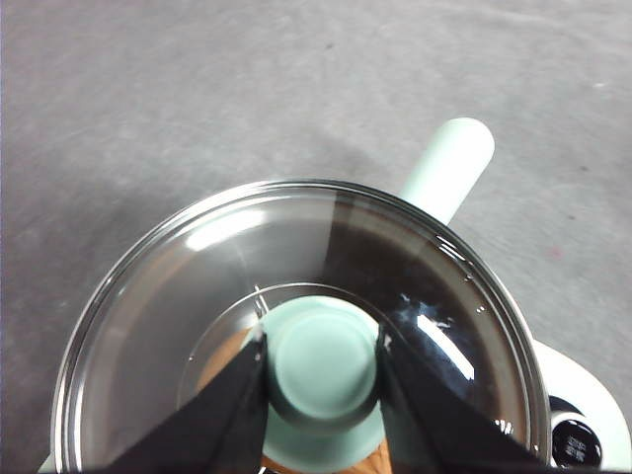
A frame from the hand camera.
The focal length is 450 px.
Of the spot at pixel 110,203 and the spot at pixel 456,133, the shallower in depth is the spot at pixel 456,133.
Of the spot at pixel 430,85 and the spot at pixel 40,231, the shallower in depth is the spot at pixel 40,231.
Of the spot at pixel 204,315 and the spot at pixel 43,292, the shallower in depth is the spot at pixel 204,315.
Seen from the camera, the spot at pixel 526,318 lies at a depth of 0.32 meters.
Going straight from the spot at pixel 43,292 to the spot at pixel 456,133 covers 0.27 meters.
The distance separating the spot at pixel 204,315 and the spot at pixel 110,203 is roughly 0.19 meters.
